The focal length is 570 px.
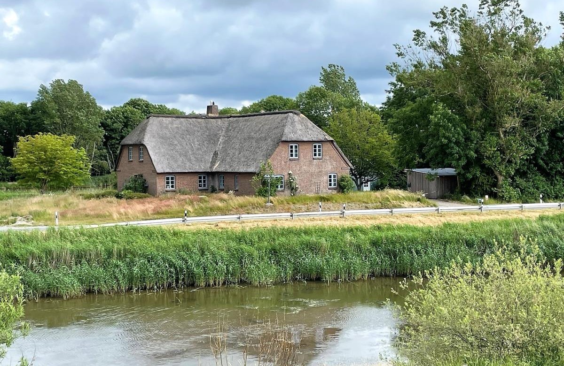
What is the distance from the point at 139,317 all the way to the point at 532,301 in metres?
11.7

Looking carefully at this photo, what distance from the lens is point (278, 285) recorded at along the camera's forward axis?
21.2m

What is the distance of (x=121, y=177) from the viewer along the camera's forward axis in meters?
45.8

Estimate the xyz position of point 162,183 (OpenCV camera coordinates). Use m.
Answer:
(-8.76, 0.05, 41.81)

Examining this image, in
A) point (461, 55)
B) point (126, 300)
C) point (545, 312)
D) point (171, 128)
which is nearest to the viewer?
point (545, 312)

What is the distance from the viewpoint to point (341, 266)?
21.6 metres

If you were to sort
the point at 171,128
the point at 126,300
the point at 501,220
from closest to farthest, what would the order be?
the point at 126,300 < the point at 501,220 < the point at 171,128

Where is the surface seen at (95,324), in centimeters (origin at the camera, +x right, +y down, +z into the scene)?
(-548, 415, 1669)

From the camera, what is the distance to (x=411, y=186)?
43688 mm

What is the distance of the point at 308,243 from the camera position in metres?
22.4

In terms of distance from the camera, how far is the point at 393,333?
15.7m

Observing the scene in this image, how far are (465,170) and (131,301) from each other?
84.0 feet

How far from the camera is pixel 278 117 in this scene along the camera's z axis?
43.6m

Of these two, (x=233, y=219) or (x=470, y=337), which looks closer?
(x=470, y=337)

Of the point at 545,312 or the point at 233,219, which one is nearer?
the point at 545,312

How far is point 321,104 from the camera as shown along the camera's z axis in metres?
62.5

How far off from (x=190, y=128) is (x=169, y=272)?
2662cm

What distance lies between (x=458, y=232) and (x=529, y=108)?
54.6 ft

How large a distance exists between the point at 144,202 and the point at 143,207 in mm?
3143

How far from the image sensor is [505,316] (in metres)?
9.74

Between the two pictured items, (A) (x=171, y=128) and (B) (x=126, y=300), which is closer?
(B) (x=126, y=300)

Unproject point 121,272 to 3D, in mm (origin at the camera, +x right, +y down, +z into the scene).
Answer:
(-5620, 3151, 19906)

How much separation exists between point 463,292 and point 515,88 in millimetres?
28439
